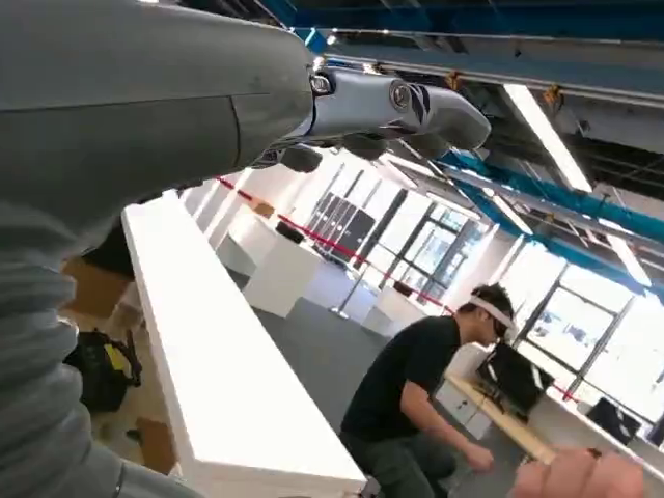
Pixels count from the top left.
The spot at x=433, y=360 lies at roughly 1.69 metres from the camera.
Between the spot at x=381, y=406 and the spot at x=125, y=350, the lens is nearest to the spot at x=125, y=350.
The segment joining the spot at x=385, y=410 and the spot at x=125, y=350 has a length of 1.15 metres.
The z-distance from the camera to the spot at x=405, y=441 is 1.76 metres.
